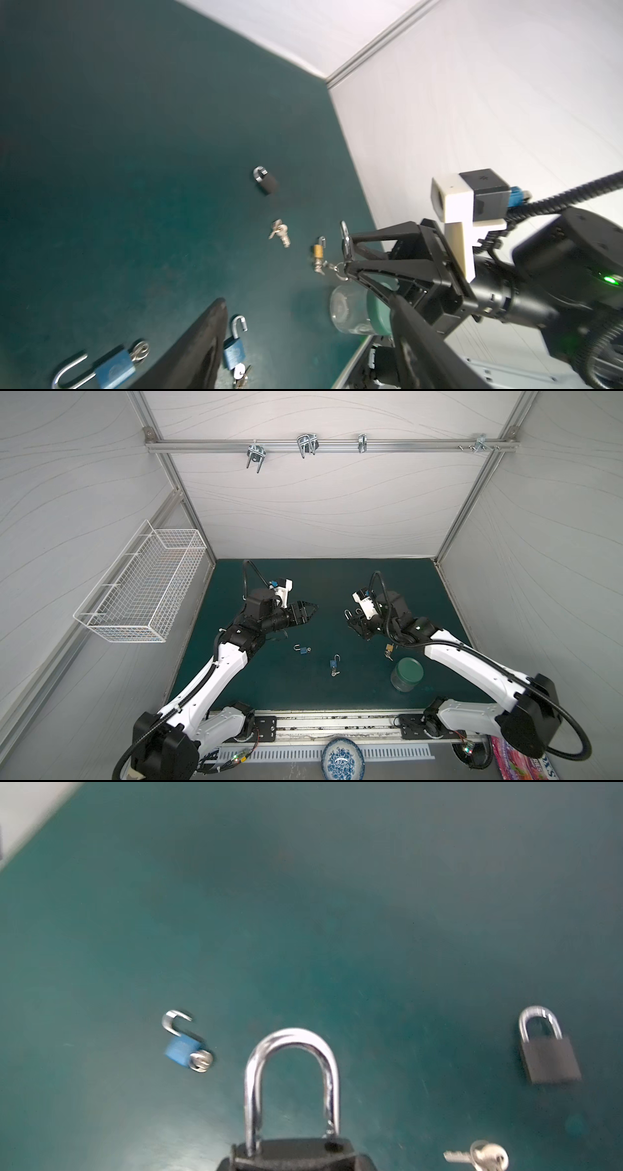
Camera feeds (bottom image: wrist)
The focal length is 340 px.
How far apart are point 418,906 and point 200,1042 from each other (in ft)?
0.781

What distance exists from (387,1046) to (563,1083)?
123 millimetres

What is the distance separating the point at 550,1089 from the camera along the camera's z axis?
247mm

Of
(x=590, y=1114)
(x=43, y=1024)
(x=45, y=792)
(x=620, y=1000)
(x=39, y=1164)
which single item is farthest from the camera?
(x=45, y=792)

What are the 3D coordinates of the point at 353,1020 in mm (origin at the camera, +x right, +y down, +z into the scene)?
(37, 36, 294)

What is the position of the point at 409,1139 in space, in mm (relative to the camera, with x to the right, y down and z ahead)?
(73, 114, 252)

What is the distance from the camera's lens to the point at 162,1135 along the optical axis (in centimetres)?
28.8

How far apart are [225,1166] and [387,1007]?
9.00 inches

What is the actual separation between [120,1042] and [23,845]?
398mm

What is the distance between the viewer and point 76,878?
445mm

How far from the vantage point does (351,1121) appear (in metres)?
0.264

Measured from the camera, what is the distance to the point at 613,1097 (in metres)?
0.238

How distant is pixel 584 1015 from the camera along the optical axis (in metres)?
0.262

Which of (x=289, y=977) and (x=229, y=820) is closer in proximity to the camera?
(x=289, y=977)

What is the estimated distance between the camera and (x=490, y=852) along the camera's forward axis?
1.085 feet

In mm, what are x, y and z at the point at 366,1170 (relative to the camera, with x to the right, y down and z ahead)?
(14, 46, 84)

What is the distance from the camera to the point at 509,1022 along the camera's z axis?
0.885 feet

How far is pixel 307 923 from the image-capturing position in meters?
0.341

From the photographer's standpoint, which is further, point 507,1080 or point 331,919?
point 331,919

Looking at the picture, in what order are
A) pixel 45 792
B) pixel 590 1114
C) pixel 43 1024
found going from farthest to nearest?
pixel 45 792 → pixel 43 1024 → pixel 590 1114

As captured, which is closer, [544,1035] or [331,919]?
[544,1035]

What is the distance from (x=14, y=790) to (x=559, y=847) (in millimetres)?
719

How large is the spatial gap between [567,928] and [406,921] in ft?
0.418
